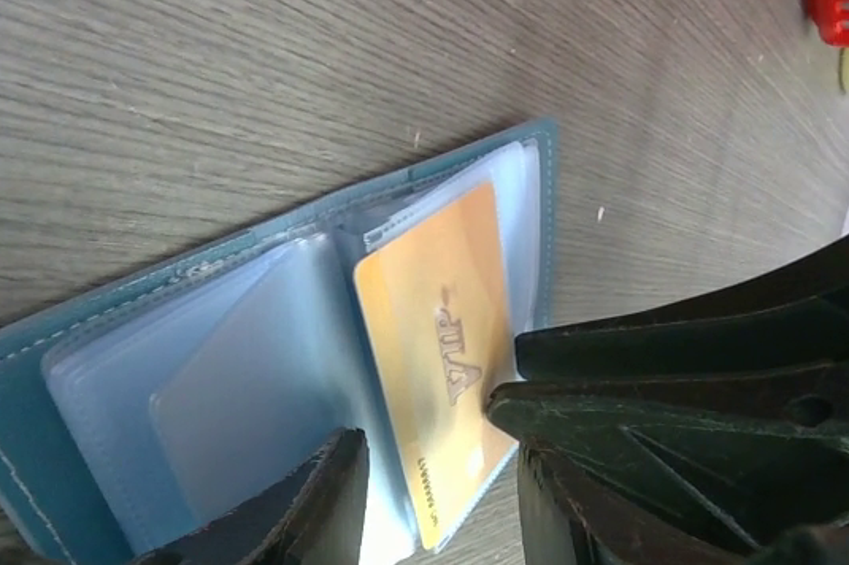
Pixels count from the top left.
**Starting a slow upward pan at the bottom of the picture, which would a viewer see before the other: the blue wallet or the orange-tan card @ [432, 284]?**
the blue wallet

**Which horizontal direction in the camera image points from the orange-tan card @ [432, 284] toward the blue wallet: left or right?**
left

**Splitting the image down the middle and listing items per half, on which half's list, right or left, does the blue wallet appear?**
left

